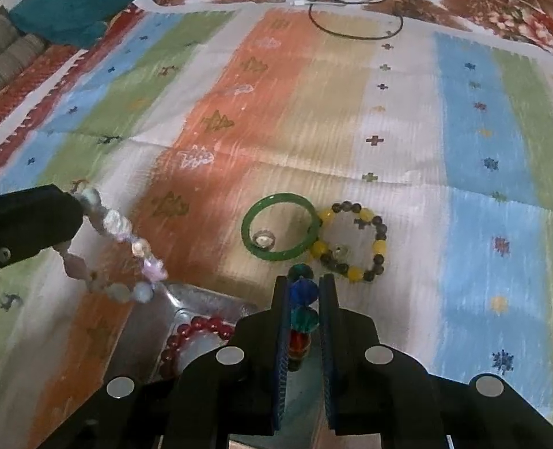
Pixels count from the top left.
<question>What's the distance to the small round bead @ (264,238) from the camera position? It may not be in the frame, in which case answer "N/A".</question>
<answer>Around 32.4 cm.</answer>
<question>Judging from the image, how far is the spot at pixel (400,75) from the spot at pixel (398,83)?</question>
<answer>About 2.4 cm apart.</answer>
<question>Locate a striped cloth and estimate the distance from the camera (cm). It may not be in the frame, in which case answer "N/A".</question>
<answer>(484,185), 33.1 cm</answer>
